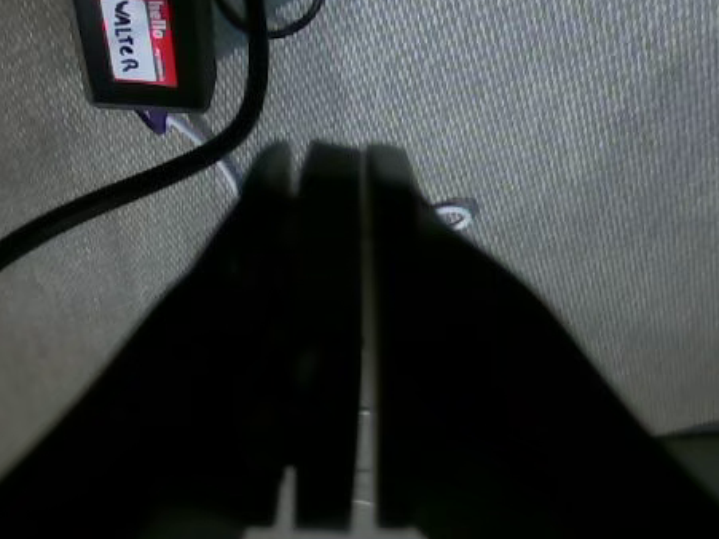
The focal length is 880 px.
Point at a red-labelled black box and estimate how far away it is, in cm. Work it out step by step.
Position in the image: (136, 40)
Opposite edges: (78, 22), (212, 20)
Apparent size = √((212 - 78)² + (22 - 20)²) = 134 px
Real size ≈ 9.5 cm
Distance from the camera = focal length × real size / apparent size = 880 × 9.5 / 134 = 62.4 cm
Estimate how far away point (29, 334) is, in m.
1.037
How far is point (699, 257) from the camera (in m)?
0.914
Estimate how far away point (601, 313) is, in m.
0.979
